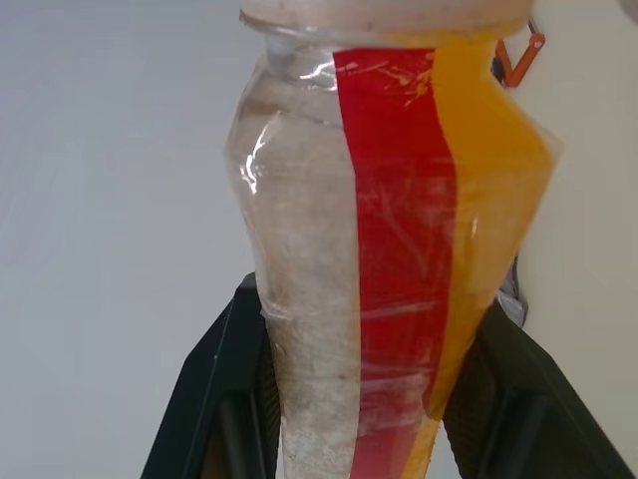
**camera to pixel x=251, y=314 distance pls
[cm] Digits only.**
6.9

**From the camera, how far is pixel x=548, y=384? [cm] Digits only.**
6.2

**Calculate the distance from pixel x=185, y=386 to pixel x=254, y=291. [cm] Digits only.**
2.0

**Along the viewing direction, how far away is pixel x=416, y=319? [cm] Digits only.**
6.2

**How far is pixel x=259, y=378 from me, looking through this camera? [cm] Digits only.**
6.0

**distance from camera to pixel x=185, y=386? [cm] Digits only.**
6.0

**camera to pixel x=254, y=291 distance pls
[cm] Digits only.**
7.4

